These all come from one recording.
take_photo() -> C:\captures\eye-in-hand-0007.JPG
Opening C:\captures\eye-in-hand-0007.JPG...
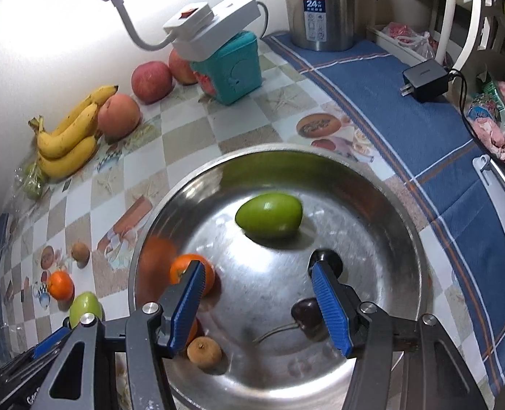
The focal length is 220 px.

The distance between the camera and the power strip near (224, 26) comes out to 0.19 meters.
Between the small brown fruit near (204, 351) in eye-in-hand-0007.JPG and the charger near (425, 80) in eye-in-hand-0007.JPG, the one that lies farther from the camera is the charger.
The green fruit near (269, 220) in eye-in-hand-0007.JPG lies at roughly 0.17 meters from the camera.
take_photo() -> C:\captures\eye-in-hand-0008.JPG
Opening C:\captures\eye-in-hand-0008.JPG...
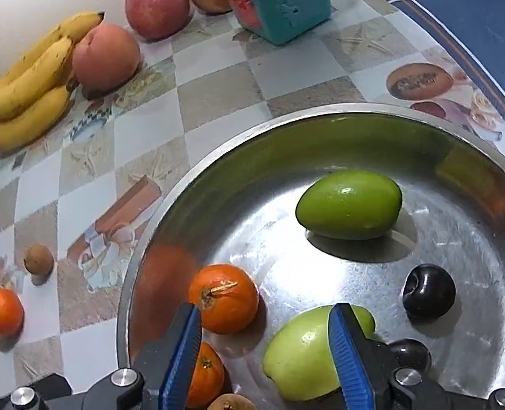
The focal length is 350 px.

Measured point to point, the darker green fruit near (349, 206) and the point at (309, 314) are 0.06 meters apart.
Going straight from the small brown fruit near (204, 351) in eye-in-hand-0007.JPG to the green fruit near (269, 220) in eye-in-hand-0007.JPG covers 0.11 meters.
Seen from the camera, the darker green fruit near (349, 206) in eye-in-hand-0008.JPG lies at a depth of 0.16 meters.
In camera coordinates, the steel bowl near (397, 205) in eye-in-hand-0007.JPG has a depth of 0.15 meters.
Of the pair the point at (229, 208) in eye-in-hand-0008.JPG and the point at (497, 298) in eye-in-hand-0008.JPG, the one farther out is the point at (229, 208) in eye-in-hand-0008.JPG.
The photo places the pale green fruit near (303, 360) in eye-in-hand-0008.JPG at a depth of 0.13 meters.
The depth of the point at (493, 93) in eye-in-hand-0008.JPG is 0.20 meters.
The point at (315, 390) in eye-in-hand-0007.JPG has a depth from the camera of 0.12 meters.
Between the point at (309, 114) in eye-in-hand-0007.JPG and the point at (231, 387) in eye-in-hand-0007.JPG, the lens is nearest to the point at (231, 387) in eye-in-hand-0007.JPG.
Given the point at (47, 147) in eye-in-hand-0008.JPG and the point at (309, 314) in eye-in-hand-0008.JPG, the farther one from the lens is the point at (47, 147) in eye-in-hand-0008.JPG.
